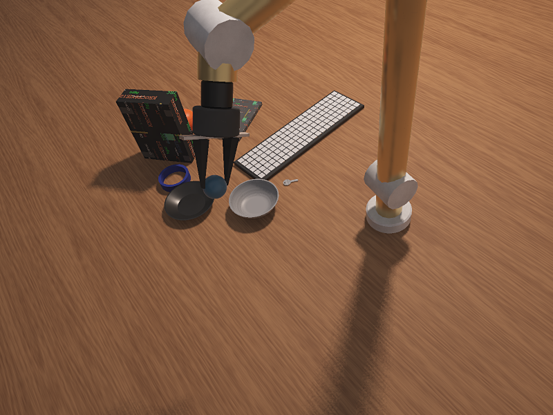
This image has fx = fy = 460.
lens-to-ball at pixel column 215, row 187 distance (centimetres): 79
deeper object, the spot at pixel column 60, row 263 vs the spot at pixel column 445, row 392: spot at pixel column 60, row 263
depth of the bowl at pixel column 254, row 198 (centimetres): 127
